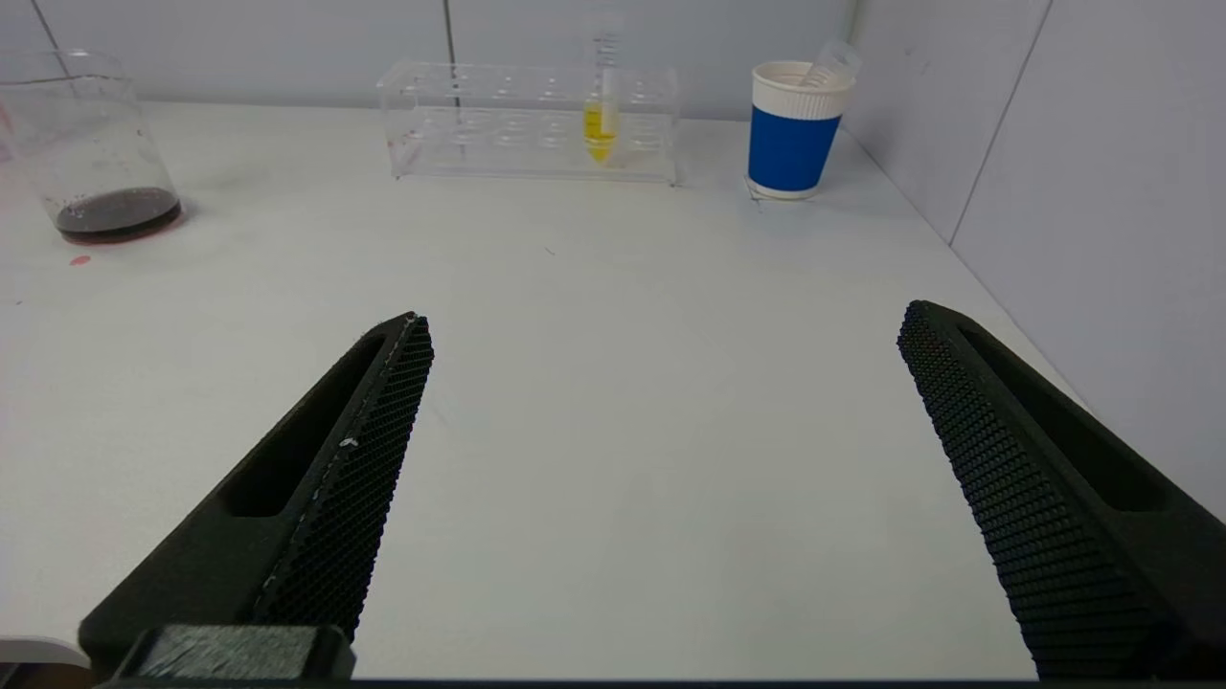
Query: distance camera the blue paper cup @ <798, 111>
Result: Approximately 45.7 centimetres
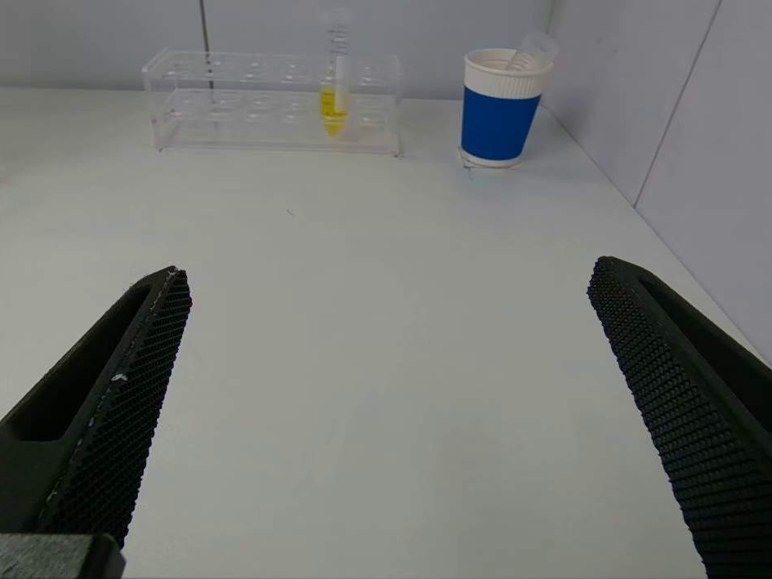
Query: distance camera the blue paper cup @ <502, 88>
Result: Approximately 45.2 centimetres
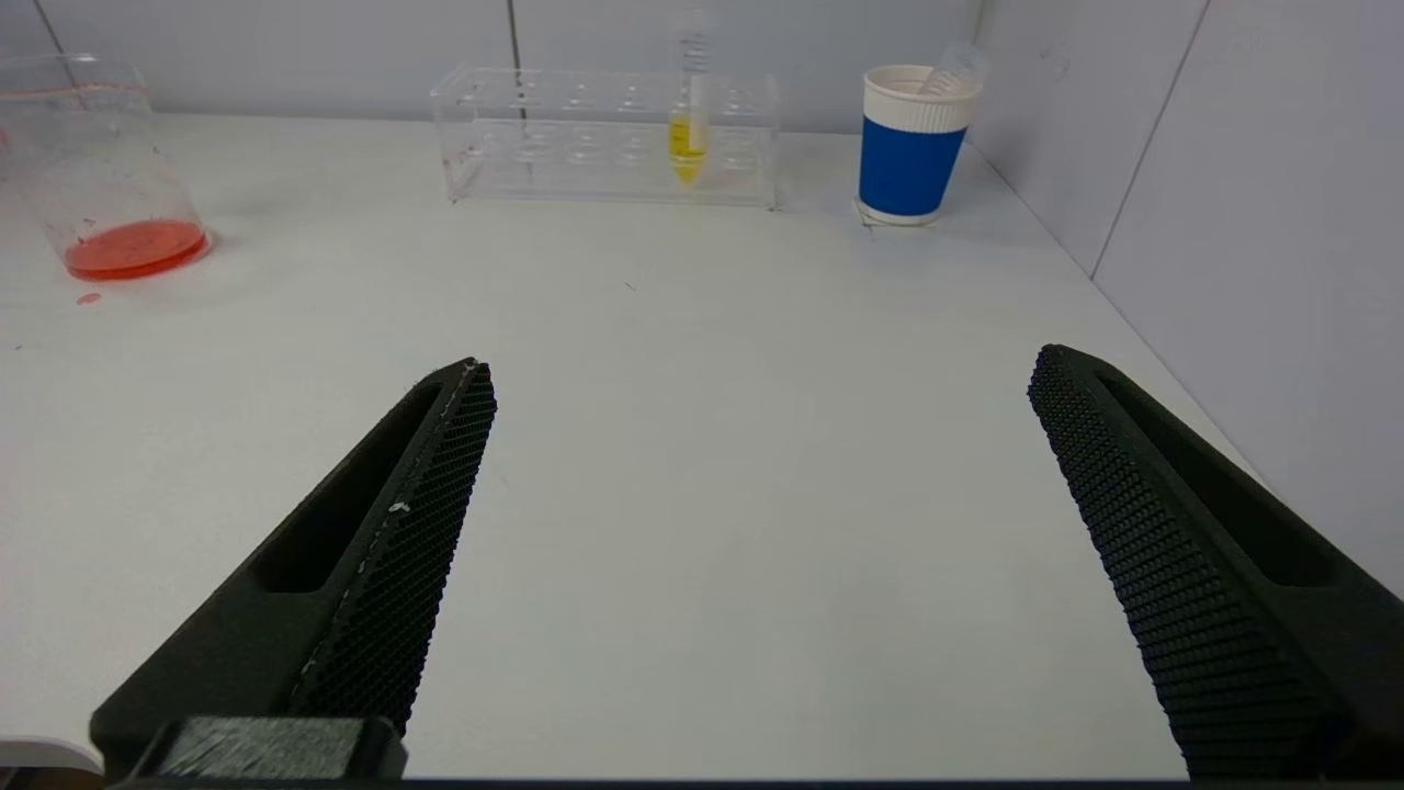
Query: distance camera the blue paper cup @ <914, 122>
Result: Approximately 45.3 centimetres
